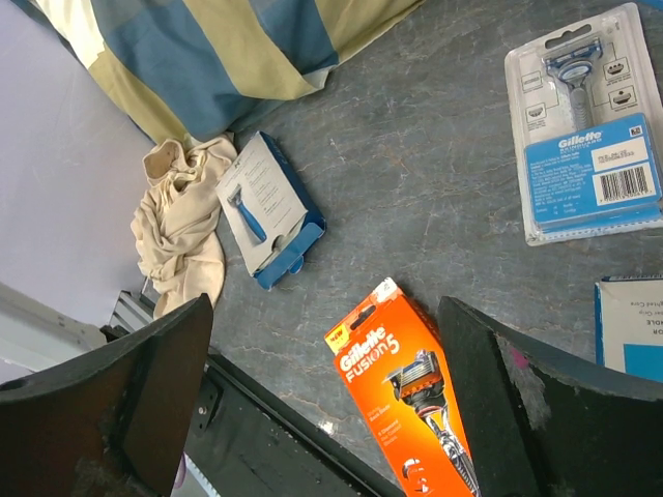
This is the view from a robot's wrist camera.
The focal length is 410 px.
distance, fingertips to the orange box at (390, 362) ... 9.3 in
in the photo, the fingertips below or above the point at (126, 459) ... above
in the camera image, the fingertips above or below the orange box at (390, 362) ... above
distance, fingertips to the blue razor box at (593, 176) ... 10.1 in
